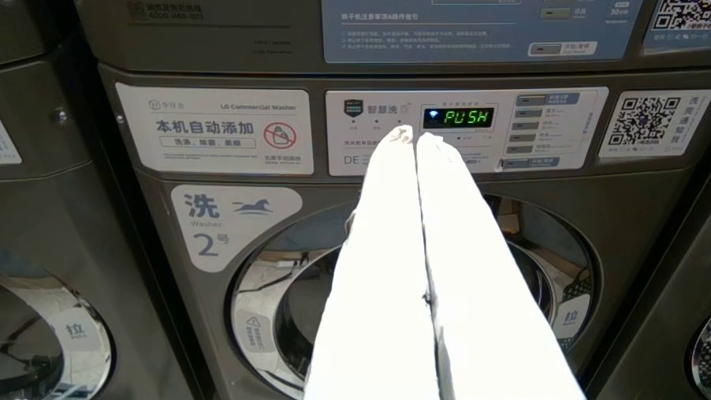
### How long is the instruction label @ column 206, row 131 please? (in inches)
7.2 inches.

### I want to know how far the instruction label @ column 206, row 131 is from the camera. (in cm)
51.8 centimetres.

